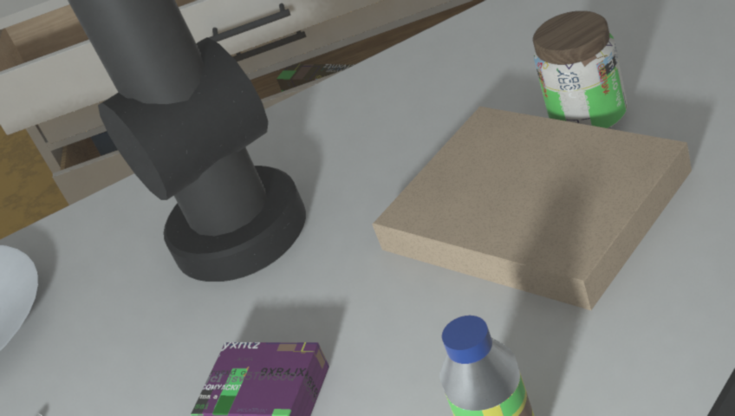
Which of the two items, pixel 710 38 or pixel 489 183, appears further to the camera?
pixel 710 38

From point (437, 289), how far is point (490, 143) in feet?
0.508

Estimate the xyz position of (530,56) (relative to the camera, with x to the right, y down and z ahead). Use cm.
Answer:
(16.5, -15.3, 115.3)

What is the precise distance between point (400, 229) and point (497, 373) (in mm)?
253

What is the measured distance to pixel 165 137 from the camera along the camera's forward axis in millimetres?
930

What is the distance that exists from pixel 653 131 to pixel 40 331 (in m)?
0.584

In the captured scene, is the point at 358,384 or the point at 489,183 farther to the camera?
the point at 489,183

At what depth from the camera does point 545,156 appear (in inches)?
38.10

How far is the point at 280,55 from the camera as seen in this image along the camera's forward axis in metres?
1.924

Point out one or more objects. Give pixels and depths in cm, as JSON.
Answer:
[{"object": "jar", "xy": [580, 69], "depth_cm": 97.4}, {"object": "bottle", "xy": [481, 372], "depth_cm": 71.8}]

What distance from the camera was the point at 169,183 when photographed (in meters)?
0.947

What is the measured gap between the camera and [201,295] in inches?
40.02

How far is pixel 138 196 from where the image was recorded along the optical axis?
1.175 m

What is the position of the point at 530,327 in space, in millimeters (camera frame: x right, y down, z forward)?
(124, 91, 865)

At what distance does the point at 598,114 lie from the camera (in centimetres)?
100.3

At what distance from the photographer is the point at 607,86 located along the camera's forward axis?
0.991 meters

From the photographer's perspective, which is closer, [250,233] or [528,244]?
[528,244]

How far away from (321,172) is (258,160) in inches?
3.30
